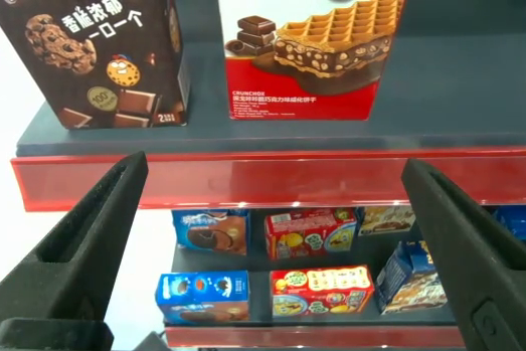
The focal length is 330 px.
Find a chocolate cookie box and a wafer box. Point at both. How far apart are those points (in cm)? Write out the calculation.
Chocolate cookie box: at (100, 46), depth ≈ 17.4 cm
Wafer box: at (307, 48), depth ≈ 17.8 cm
Difference in the image plane ≈ 11.1 cm
Depth difference = 17.8 - 17.4 = 0.4 cm
Straight-line distance = sqrt(difference in the image plane^2 + depth difference^2) = sqrt(11.1^2 + 0.4^2) = 11.1 cm
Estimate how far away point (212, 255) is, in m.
0.565
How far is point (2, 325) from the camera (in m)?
0.061
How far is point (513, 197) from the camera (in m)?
0.215
